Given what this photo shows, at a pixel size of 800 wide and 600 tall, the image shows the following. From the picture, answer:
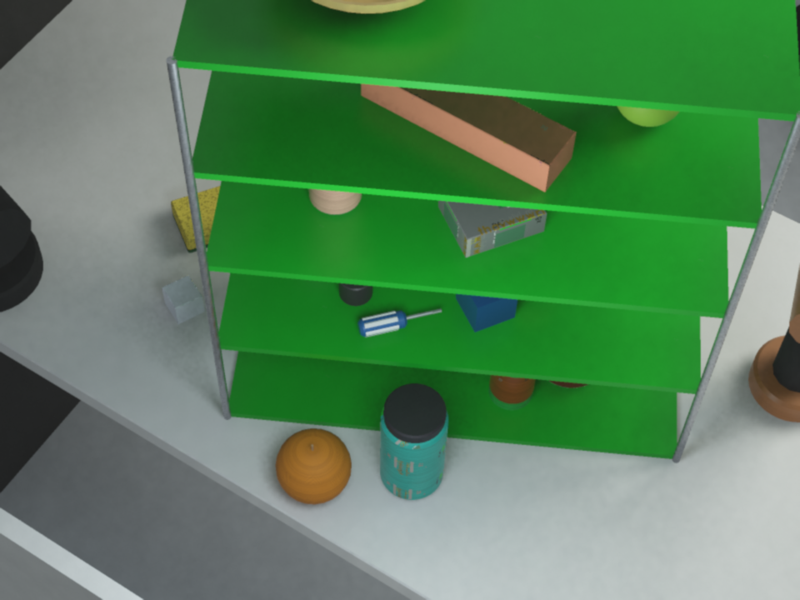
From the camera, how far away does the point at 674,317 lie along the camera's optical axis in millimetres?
1654

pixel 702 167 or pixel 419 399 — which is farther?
pixel 419 399

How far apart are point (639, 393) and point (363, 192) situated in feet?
1.782

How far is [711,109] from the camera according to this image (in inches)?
48.75

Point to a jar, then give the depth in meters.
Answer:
(413, 441), 1.586 meters

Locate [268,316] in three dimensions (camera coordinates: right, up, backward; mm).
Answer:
(-141, -17, -1646)

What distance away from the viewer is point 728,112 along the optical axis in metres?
1.239

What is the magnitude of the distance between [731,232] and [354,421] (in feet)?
1.774

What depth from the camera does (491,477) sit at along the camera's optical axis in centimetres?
172.0

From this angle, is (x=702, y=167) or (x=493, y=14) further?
(x=702, y=167)

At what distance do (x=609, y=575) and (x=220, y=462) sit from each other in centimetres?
44.8

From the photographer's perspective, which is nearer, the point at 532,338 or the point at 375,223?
the point at 375,223

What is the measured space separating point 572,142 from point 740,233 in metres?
0.607

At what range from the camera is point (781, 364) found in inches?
68.21

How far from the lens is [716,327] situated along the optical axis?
72.22 inches

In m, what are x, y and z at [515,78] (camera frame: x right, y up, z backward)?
(0.094, 0.180, -1.249)

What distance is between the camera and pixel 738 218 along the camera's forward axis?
1.360m

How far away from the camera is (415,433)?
1582 mm
